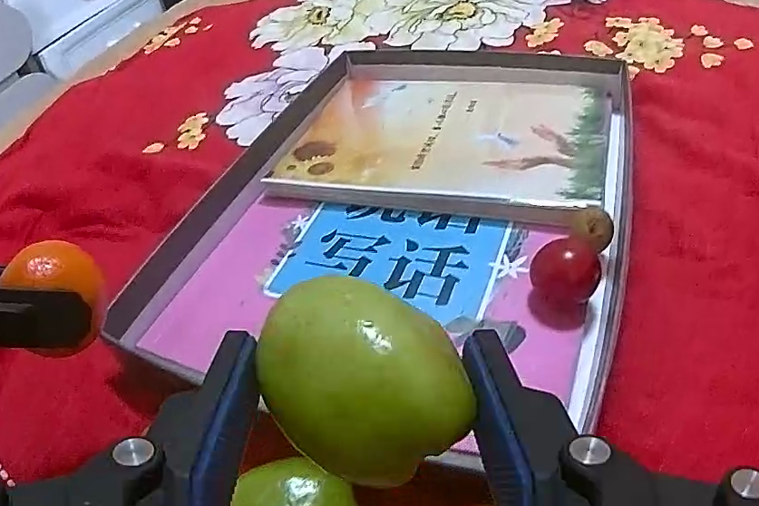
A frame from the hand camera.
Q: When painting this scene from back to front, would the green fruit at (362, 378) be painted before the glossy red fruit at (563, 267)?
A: No.
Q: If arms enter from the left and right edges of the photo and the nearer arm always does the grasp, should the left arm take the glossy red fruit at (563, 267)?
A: No.
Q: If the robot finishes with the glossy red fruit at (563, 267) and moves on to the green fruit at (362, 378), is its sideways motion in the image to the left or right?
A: Left.
